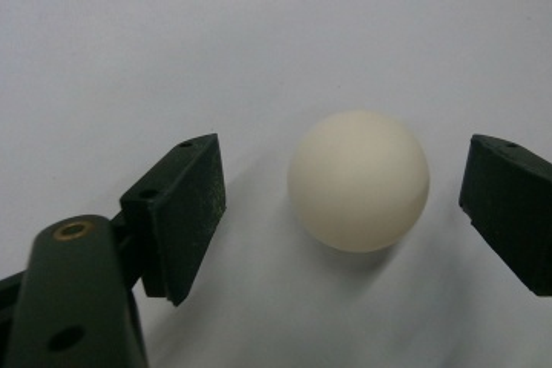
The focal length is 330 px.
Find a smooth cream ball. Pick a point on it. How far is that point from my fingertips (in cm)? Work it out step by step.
Where the fingertips would meet: at (336, 169), depth ≈ 10.8 cm
Smooth cream ball: at (359, 174), depth ≈ 8.1 cm
Forward = object depth - fingertip depth = 8.1 - 10.8 = -2.7 cm
Right of the fingertips ≈ 0.4 cm
Down from the fingertips ≈ 0.2 cm
Total distance = √(forward² + right² + down²) = √((-2.7)² + 0.4² + 0.2²) = 2.7 cm
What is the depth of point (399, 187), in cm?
8.4
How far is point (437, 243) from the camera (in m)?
0.11
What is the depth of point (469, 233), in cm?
11.3
